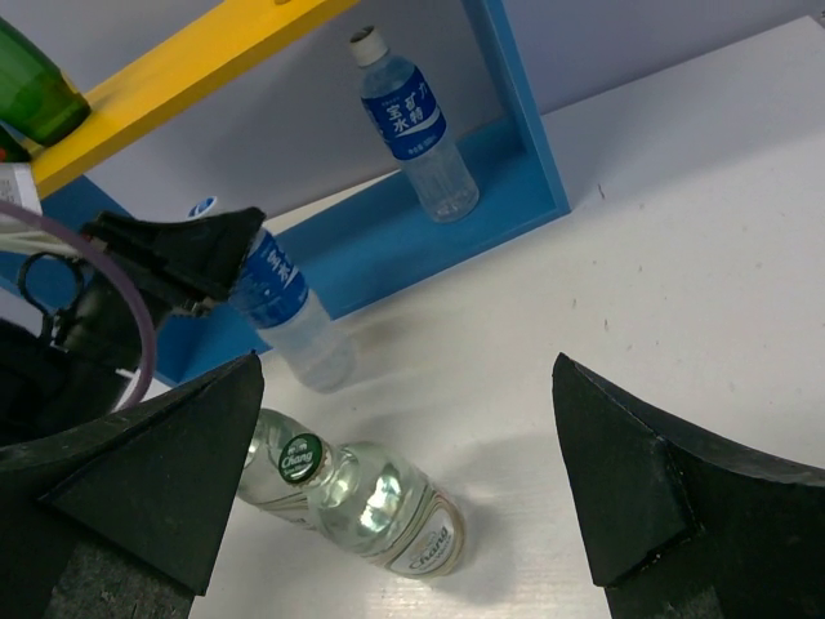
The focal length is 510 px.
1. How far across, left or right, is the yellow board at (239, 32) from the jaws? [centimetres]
About 14.4 centimetres to the left, I think.
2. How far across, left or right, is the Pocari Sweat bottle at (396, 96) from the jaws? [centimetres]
About 2.2 centimetres to the left, I think.
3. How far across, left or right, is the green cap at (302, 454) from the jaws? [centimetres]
About 5.7 centimetres to the left, I think.
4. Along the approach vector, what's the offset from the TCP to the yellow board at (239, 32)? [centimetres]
34.2 centimetres more.
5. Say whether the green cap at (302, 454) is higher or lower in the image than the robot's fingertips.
In the image, the green cap at (302, 454) appears lower than the robot's fingertips.
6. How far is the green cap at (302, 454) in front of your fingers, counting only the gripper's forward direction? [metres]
0.027 metres or so.
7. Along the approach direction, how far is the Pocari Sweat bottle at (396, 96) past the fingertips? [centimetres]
Approximately 35.3 centimetres.
